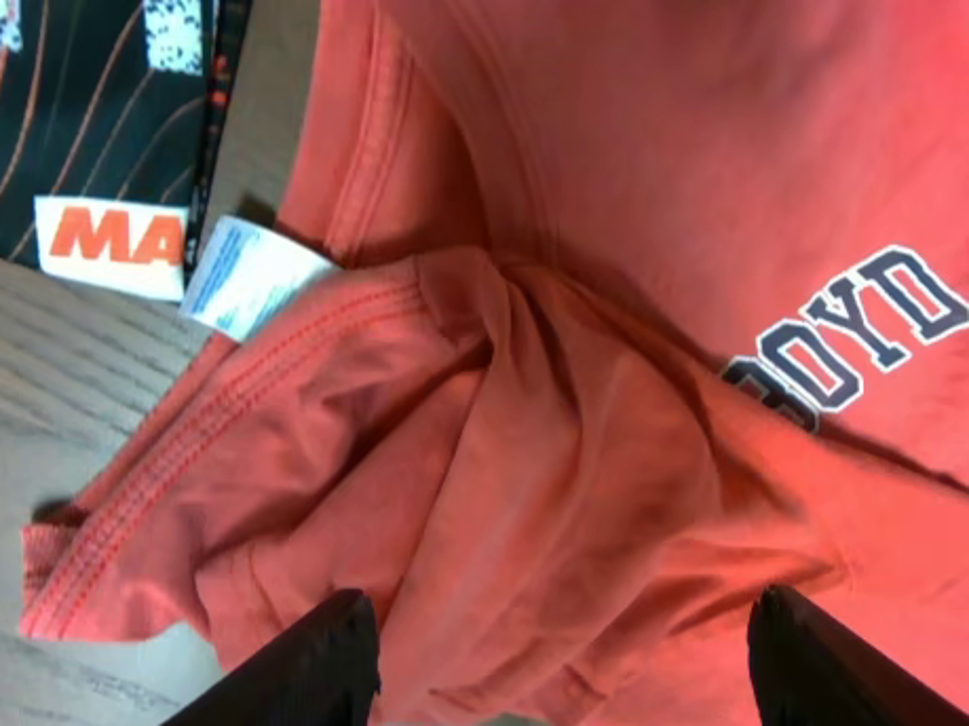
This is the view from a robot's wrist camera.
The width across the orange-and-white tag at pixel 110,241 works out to 2 cm.
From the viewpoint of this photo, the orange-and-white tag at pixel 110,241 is 17 cm away.
